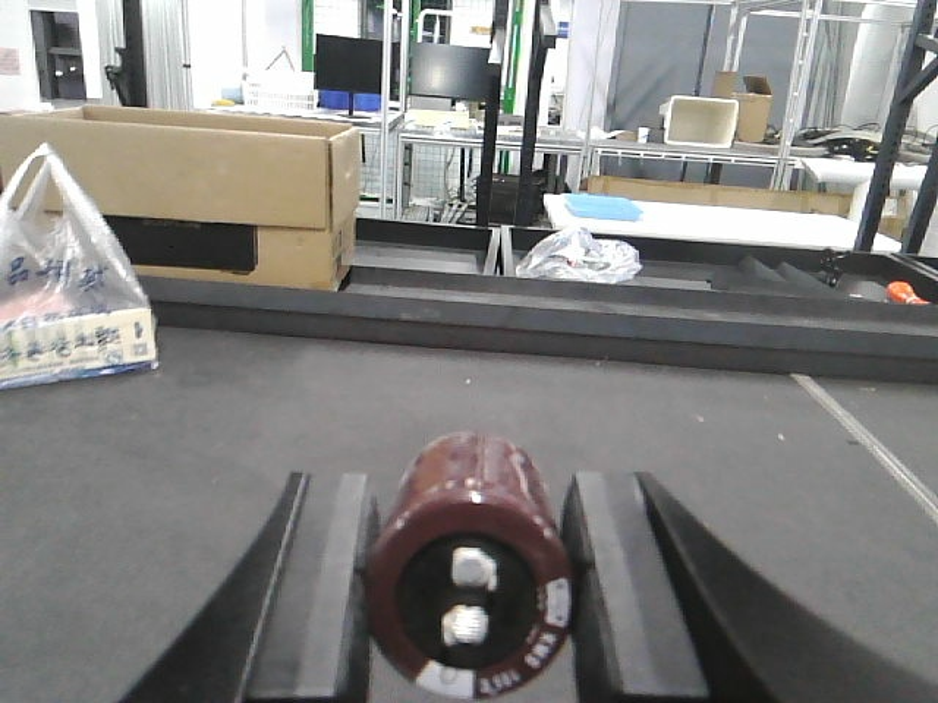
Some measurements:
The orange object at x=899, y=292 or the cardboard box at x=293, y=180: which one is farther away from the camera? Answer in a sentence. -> The orange object is deeper.
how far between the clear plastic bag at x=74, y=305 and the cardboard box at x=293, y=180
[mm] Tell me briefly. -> Estimated: 319 millimetres.
